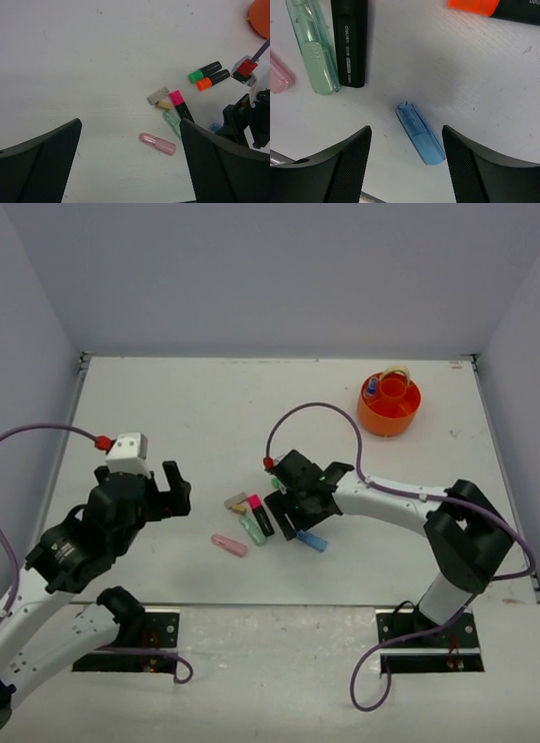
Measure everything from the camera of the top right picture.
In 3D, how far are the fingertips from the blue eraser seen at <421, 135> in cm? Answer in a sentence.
Right now, the blue eraser seen at <421, 135> is 3.0 cm from the gripper tips.
